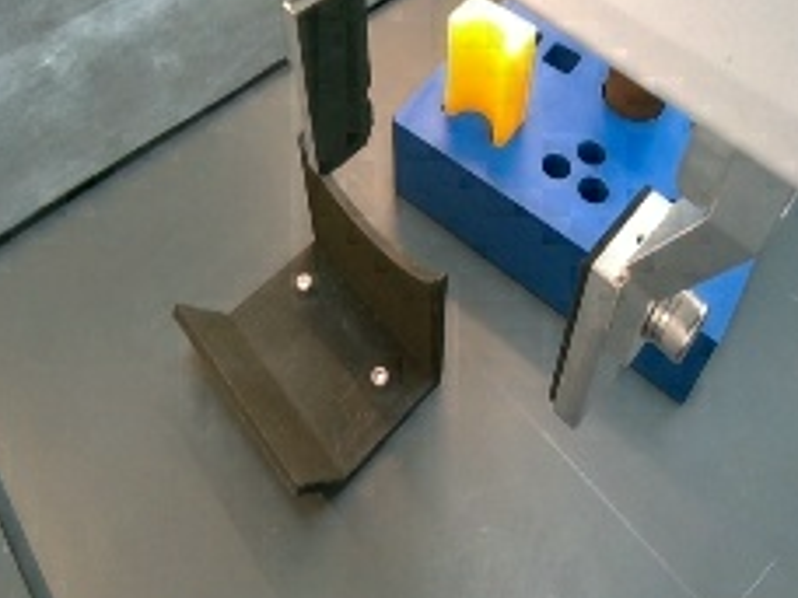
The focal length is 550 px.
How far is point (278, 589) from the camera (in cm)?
28.4
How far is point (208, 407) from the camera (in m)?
0.33
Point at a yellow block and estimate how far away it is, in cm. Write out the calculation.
Pixel: (491, 50)
Opposite edges: (450, 67), (530, 72)
Size in the image = √((530 - 450)² + (72 - 67)²) = 80 px
Physical size ≈ 5.2 cm
Depth = focal length · physical size / size in the image = 550 · 5.2 / 80 = 35.8 cm
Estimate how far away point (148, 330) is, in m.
0.35
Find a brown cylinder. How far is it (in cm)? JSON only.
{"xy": [624, 96], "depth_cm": 36.2}
